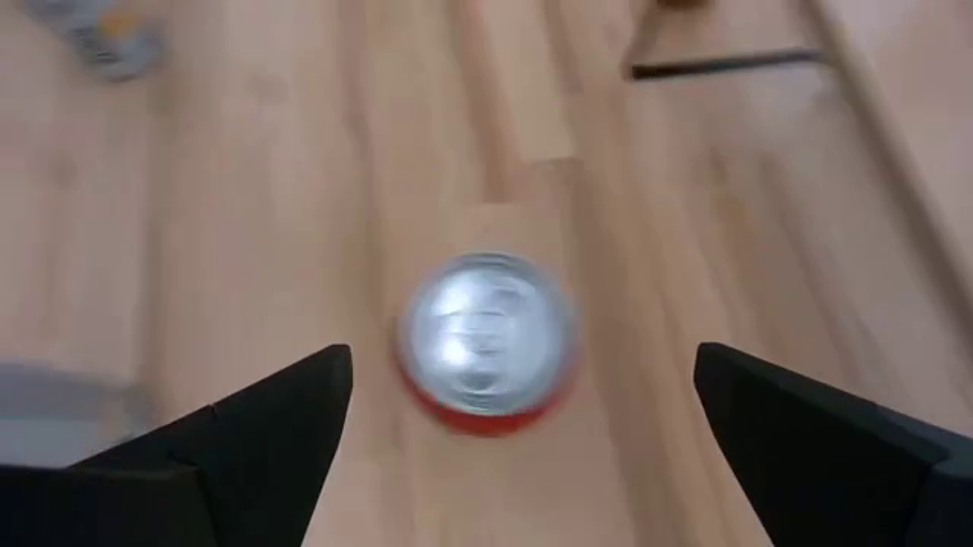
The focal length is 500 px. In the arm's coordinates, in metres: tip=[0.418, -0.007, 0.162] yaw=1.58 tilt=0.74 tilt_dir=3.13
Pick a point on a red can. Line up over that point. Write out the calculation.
Red can: at (487, 345)
Where the gripper would land: (514, 394)
Gap right in the picture ≈ -0.008 m
Gap up in the picture ≈ 0.016 m
Picture right, in the arm's axes = (cos(yaw), sin(yaw)) = (cos(1.58), sin(1.58)) = (-0.009, 1.000)
Picture up, in the arm's axes = (-sin(yaw), cos(yaw)) = (-1.000, -0.009)
Move = gap right × picture right + gap up × picture up = -0.008 × (-0.009, 1.000) + 0.016 × (-1.000, -0.009) = (-0.016, -0.008) m
Goal = tip + move = (0.418, -0.007) + (-0.016, -0.008) = (0.402, -0.015) m
Distance to move = √((-0.016)² + (-0.008)²) = 0.018 m
Lined up already (within 0.02 m)? 0.018 < 0.02, so yes
